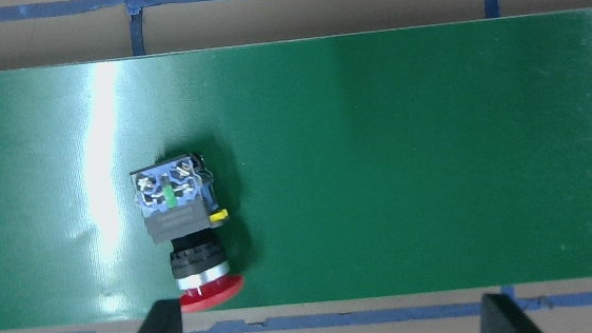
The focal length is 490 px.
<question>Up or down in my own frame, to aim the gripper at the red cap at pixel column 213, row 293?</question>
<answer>Down.</answer>
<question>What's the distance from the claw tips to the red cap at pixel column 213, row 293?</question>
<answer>About 124 mm.</answer>
